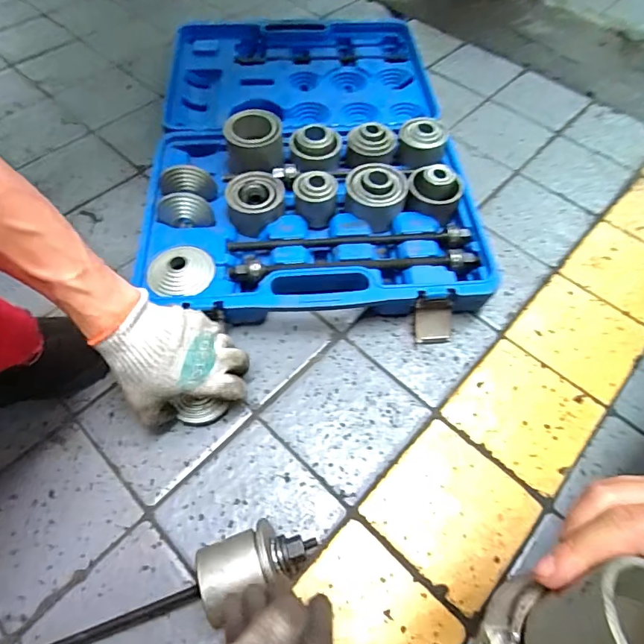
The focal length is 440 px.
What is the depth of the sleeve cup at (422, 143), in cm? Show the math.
Opposite edges: (418, 117), (418, 168)
Physical span ≈ 8.1 cm
Span in pixels = 168 - 117 = 51 px
Depth = focal length × physical span / span in pixels = 440 × 8.1 / 51 = 69.9 cm
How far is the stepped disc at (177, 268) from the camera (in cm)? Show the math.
Opposite edges: (146, 271), (215, 271)
Physical span ≈ 9.1 cm
Span in pixels = 215 - 146 = 69 px
Depth = focal length × physical span / span in pixels = 440 × 9.1 / 69 = 58.0 cm
